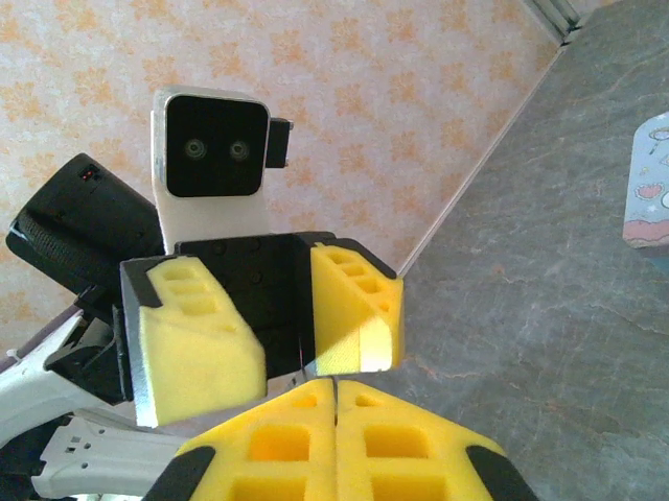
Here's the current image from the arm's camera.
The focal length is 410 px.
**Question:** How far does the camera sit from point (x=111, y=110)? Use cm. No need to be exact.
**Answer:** The camera is 59 cm from point (x=111, y=110).

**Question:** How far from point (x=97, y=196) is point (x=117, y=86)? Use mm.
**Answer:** Close to 463 mm.

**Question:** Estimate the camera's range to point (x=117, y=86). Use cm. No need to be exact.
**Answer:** Roughly 58 cm.

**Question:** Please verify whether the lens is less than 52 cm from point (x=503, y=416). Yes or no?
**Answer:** Yes.

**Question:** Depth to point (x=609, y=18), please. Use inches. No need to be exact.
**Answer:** It's 23 in away.

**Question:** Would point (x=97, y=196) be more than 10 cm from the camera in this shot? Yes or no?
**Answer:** Yes.

